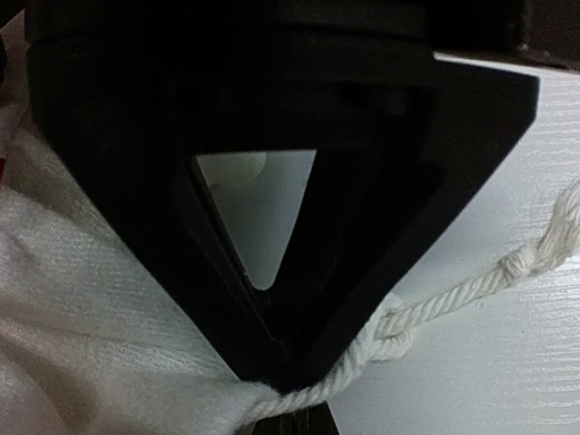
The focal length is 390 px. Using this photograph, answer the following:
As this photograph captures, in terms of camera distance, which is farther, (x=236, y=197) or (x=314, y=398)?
(x=236, y=197)

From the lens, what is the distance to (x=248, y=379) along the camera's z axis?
81mm

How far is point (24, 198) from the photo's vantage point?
7.1 cm

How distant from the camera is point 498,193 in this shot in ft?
0.339

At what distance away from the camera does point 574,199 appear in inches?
3.58

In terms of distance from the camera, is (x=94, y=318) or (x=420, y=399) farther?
(x=420, y=399)

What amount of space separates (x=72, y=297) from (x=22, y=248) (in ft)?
0.050

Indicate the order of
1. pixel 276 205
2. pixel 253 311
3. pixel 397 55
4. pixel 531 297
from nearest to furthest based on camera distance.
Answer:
1. pixel 397 55
2. pixel 253 311
3. pixel 531 297
4. pixel 276 205

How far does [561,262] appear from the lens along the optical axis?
0.090 meters

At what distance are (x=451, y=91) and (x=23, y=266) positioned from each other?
0.084 meters

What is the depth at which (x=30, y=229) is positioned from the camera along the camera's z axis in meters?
0.070

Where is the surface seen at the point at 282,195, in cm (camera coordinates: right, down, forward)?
(-0.3, -0.8, 13.6)

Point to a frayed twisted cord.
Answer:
(480, 282)

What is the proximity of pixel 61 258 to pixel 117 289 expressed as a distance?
0.014 metres

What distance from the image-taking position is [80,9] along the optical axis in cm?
2.9

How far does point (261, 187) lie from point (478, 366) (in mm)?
94

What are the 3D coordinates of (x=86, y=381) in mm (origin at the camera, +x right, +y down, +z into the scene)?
(-45, 36, 72)

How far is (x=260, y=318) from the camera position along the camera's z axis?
7.1 centimetres
